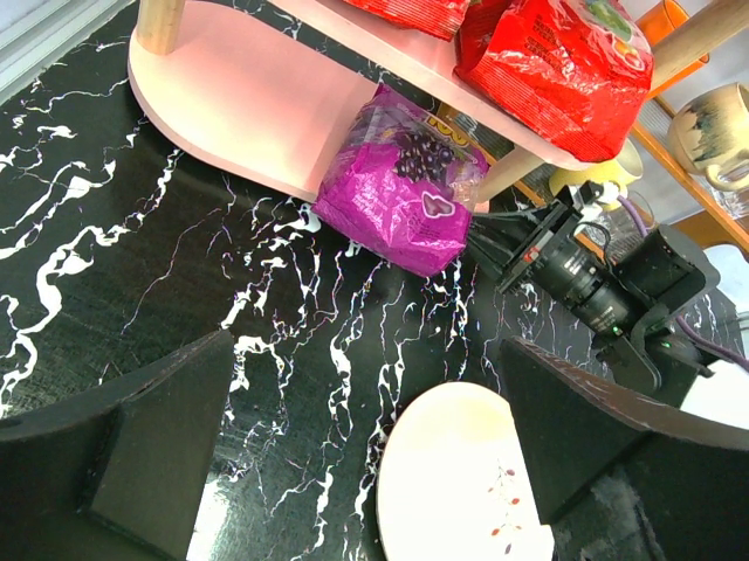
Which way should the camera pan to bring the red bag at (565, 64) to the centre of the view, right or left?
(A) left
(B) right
B
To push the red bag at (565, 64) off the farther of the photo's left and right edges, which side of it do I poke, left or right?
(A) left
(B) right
B
